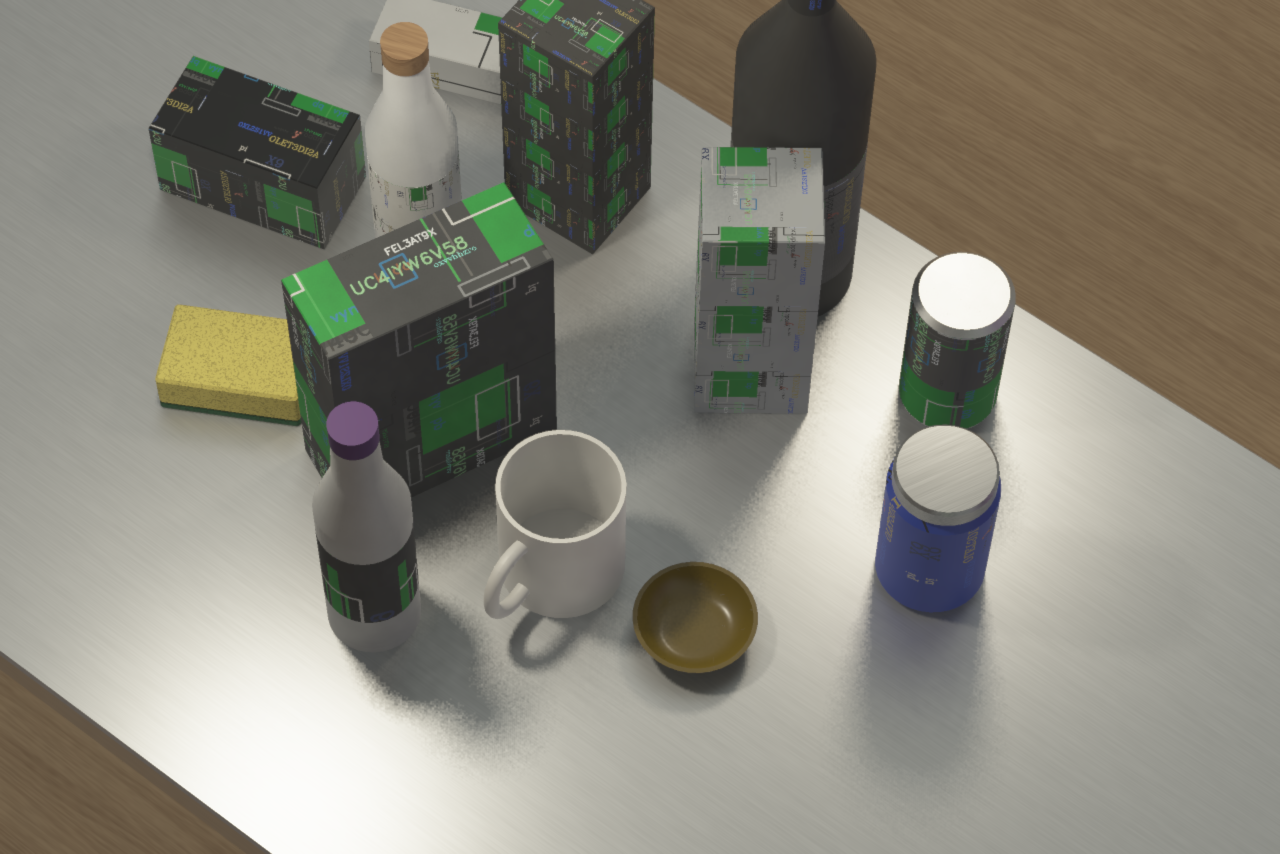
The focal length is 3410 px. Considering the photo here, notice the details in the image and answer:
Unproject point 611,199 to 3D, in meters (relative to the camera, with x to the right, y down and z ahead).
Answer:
(-0.019, -0.154, 2.303)

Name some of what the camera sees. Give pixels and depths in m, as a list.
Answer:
- box [258, 152]: 2.281 m

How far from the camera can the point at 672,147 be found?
237.7 cm

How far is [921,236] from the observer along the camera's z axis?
11.321 ft

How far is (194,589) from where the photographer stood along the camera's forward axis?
219.2cm

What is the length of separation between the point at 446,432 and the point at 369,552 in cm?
14.9

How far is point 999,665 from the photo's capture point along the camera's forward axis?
216.9 cm

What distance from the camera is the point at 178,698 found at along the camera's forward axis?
2151mm

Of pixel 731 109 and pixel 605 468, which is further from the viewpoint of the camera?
pixel 731 109

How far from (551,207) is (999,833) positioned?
1.742ft

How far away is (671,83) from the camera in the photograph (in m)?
3.547

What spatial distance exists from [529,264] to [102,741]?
411 mm

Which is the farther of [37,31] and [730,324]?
[37,31]

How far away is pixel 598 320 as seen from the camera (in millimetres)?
2302

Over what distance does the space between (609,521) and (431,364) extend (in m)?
0.147

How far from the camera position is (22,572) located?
7.207 ft

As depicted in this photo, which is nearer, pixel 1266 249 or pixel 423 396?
pixel 423 396

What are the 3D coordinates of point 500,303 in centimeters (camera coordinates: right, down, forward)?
(-8.6, -7.6, 209.2)
